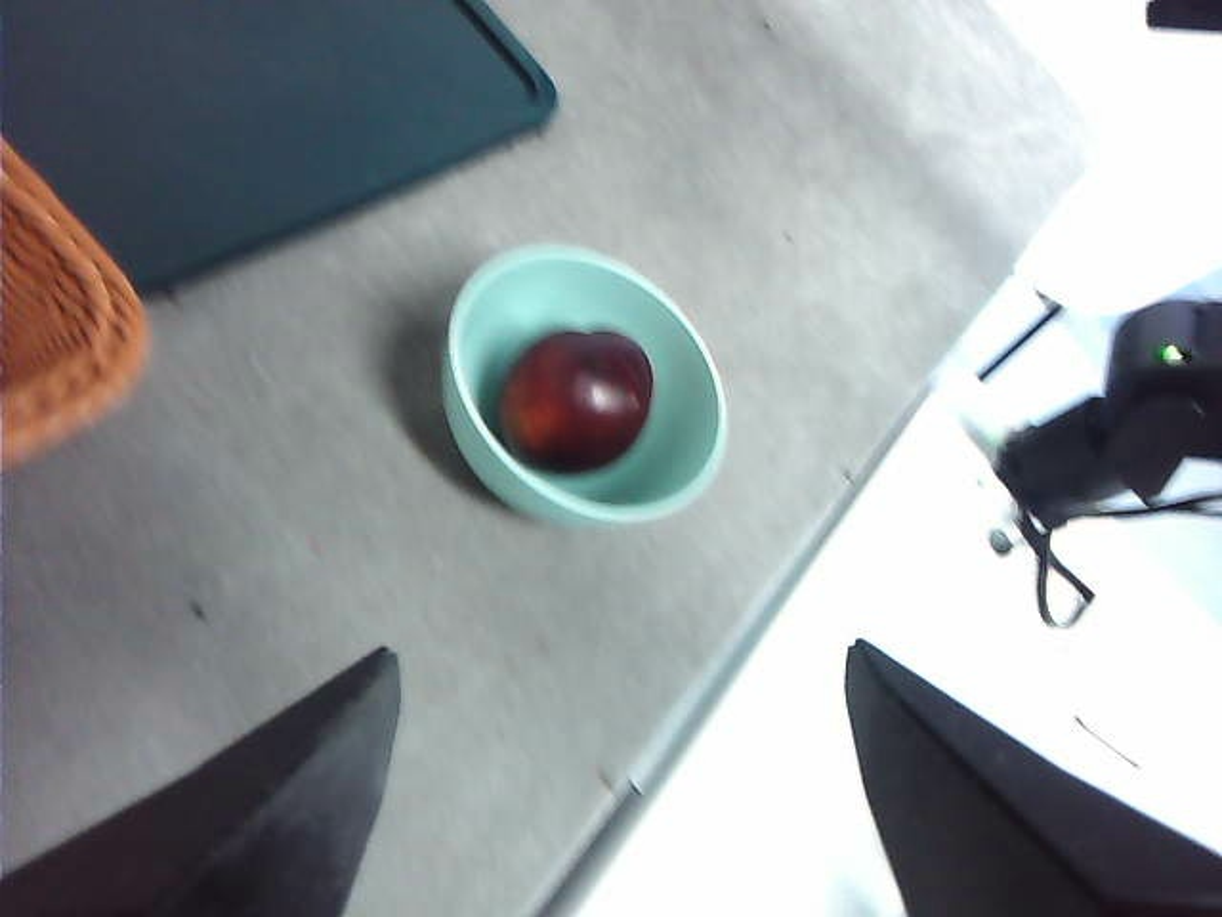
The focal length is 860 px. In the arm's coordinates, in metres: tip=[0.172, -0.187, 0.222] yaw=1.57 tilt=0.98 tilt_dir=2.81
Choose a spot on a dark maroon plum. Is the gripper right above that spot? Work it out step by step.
Dark maroon plum: pixel (575, 400)
Spot straight below the gripper: (359, 853)
Gap right in the image: about 0.048 m
Gap up in the image: about 0.156 m
Image right, in the arm's axes = (cos(yaw), sin(yaw)) = (cos(1.57), sin(1.57)) = (0.001, 1.000)
Image up, in the arm's axes = (-sin(yaw), cos(yaw)) = (-1.000, 0.001)
Move = gap right * image right + gap up * image up = 0.048 * (0.001, 1.000) + 0.156 * (-1.000, 0.001) = (-0.156, 0.048) m
Target = tip + move = (0.172, -0.187) + (-0.156, 0.048) = (0.016, -0.139) m
Distance to move = sqrt((-0.156)^2 + 0.048^2) = 0.163 m
Lined up (within 0.02 m)? 0.163 >= 0.02, so no
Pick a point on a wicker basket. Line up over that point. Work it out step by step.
Wicker basket: pixel (58, 325)
Spot straight below the gripper: (359, 853)
Gap right in the image: about -0.118 m
Gap up in the image: about 0.128 m
Image right, in the arm's axes = (cos(yaw), sin(yaw)) = (cos(1.57), sin(1.57)) = (0.001, 1.000)
Image up, in the arm's axes = (-sin(yaw), cos(yaw)) = (-1.000, 0.001)
Move = gap right * image right + gap up * image up = -0.118 * (0.001, 1.000) + 0.128 * (-1.000, 0.001) = (-0.128, -0.118) m
Target = tip + move = (0.172, -0.187) + (-0.128, -0.118) = (0.044, -0.305) m
Distance to move = sqrt((-0.128)^2 + (-0.118)^2) = 0.174 m
Lined up to begin with (within 0.02 m)? 0.174 >= 0.02, so no
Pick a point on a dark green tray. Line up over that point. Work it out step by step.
Dark green tray: pixel (231, 115)
Spot straight below the gripper: (359, 853)
Gap right in the image: about -0.099 m
Gap up in the image: about 0.278 m
Image right, in the arm's axes = (cos(yaw), sin(yaw)) = (cos(1.57), sin(1.57)) = (0.001, 1.000)
Image up, in the arm's axes = (-sin(yaw), cos(yaw)) = (-1.000, 0.001)
Move = gap right * image right + gap up * image up = -0.099 * (0.001, 1.000) + 0.278 * (-1.000, 0.001) = (-0.278, -0.099) m
Target = tip + move = (0.172, -0.187) + (-0.278, -0.099) = (-0.106, -0.286) m
Distance to move = sqrt((-0.278)^2 + (-0.099)^2) = 0.295 m
Lined up to begin with (within 0.02 m)? 0.295 >= 0.02, so no
